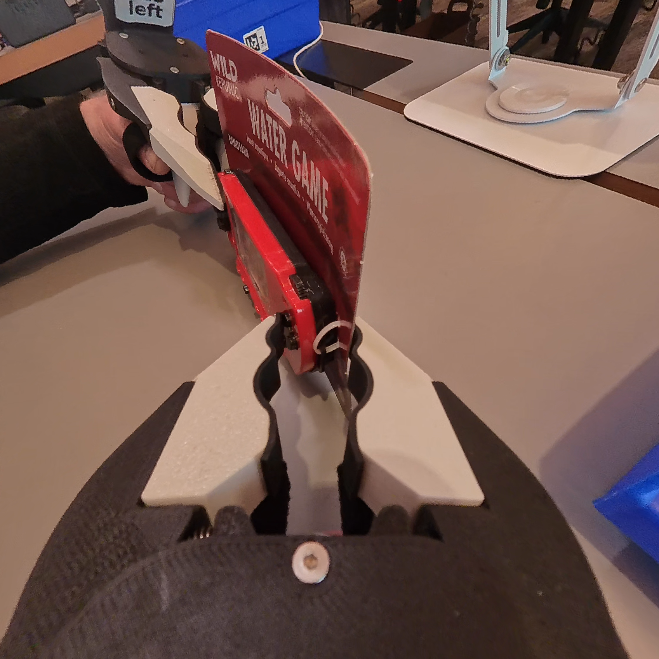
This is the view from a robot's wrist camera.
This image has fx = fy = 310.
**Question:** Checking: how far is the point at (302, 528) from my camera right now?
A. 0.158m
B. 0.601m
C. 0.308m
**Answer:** A.

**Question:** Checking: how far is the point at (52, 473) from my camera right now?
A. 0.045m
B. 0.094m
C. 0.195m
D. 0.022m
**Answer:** C.

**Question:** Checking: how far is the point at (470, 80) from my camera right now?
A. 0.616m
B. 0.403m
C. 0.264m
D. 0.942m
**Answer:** B.

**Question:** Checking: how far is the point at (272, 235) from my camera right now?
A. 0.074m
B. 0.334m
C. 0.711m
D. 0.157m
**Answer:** D.

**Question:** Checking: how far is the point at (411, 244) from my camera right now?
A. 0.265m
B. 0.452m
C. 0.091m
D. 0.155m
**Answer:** A.

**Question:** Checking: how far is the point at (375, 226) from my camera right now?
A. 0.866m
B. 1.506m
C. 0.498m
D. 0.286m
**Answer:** D.

